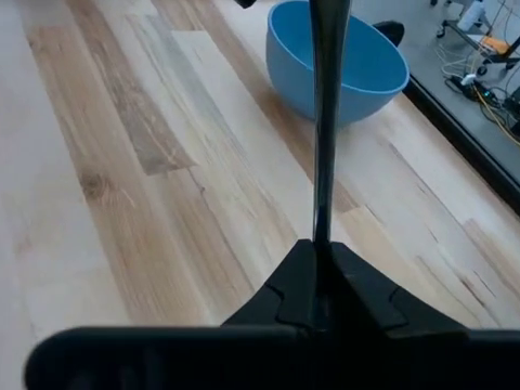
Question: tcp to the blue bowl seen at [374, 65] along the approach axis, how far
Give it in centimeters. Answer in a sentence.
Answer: Only counting the approach direction, the blue bowl seen at [374, 65] is forward of the fingertip plane by 32.9 centimeters.

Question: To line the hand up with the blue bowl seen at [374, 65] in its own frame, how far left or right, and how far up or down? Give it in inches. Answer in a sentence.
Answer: In the gripper frame, pointing the fingers straight at the blue bowl seen at [374, 65] calls for a shift of 3.3 inches to the right and 2.2 inches up.

